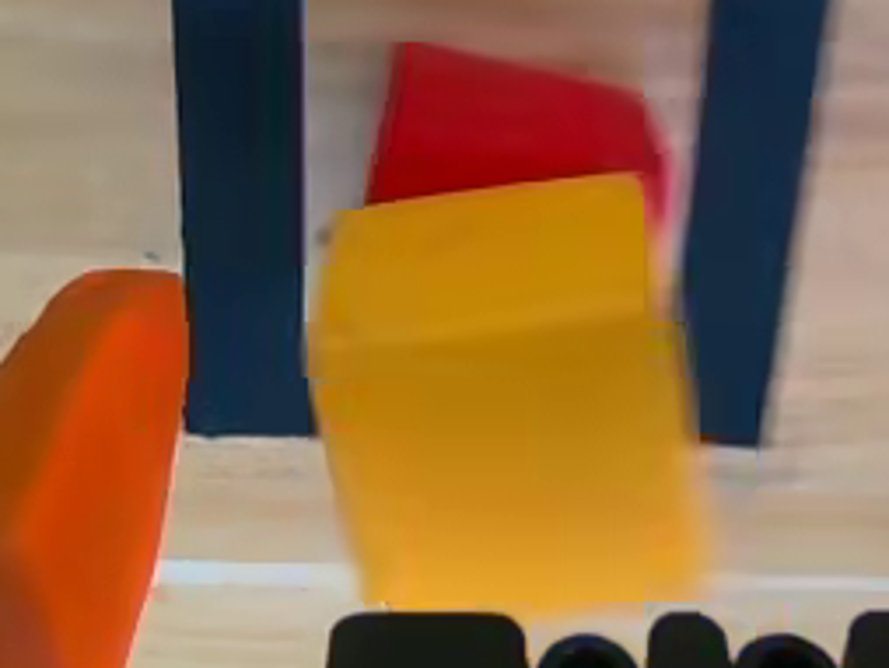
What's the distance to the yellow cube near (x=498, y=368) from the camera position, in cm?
The depth is 14.5 centimeters.

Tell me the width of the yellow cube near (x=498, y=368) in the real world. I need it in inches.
1.5 inches, roughly.

